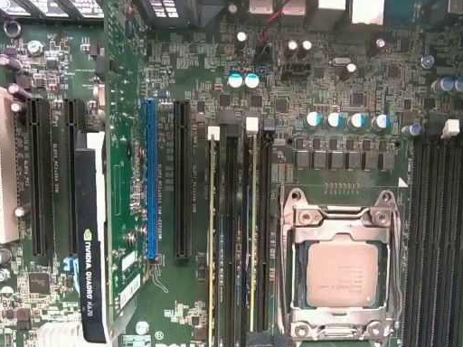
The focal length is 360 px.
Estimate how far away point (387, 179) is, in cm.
21.9
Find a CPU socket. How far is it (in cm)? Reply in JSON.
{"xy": [340, 285], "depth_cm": 21.7}
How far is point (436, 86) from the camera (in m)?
0.21
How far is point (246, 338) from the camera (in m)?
0.22
